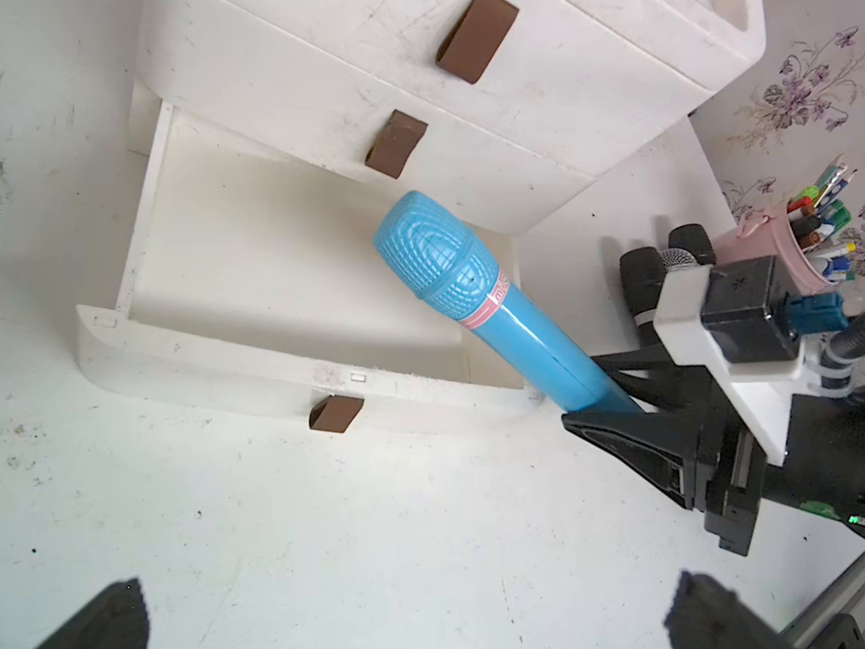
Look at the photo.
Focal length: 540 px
How far ahead, along the approach direction, is the blue microphone at (x=486, y=299) from the gripper fingers (inches)? Answer in JSON. Answer: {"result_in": 7}
quick check: the blue microphone at (x=486, y=299) left or right of the tool tip
Answer in JSON. Answer: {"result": "right"}
